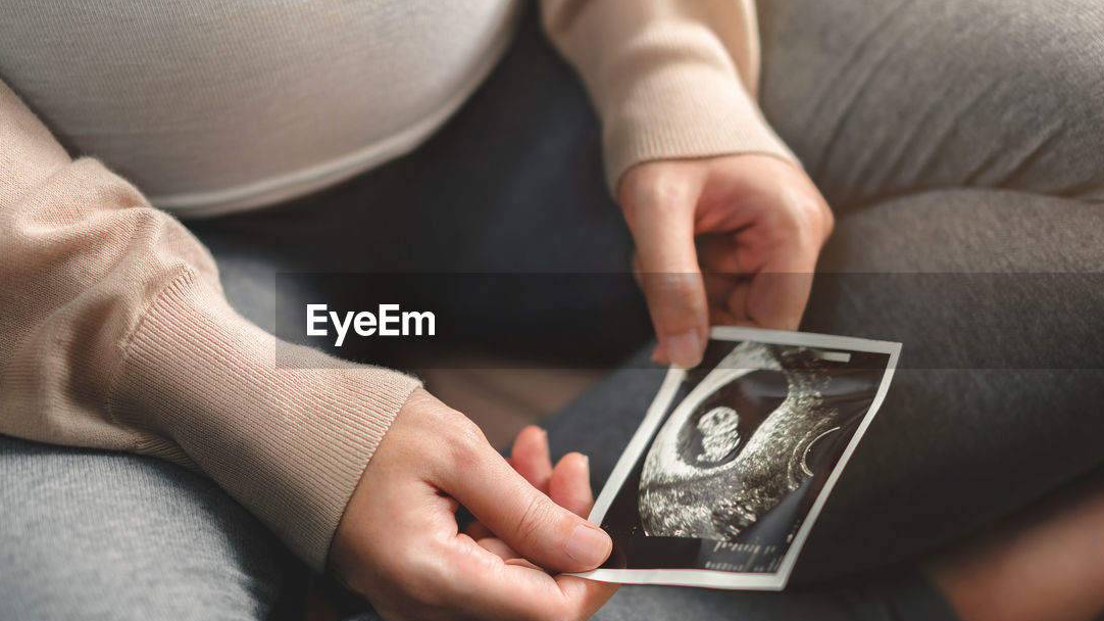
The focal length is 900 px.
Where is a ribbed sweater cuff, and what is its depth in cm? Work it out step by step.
Position in the image: (256, 412)
Edge pixels: (134, 333), (358, 477)
Size in pixels = sqrt((358 - 134)^2 + (477 - 333)^2) = 266 px
Physical size ≈ 9.1 cm
Depth = focal length * physical size / size in pixels = 900 * 9.1 / 266 = 30.8 cm
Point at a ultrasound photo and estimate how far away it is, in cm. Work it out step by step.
Position in the image: (741, 458)
Edge pixels: (618, 581), (858, 340)
Size in pixels = sqrt((858 - 618)^2 + (581 - 340)^2) = 340 px
Physical size ≈ 12.3 cm
Depth = focal length * physical size / size in pixels = 900 * 12.3 / 340 = 32.6 cm
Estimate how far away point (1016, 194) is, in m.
0.369
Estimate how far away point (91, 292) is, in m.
0.305
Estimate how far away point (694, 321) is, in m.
0.353
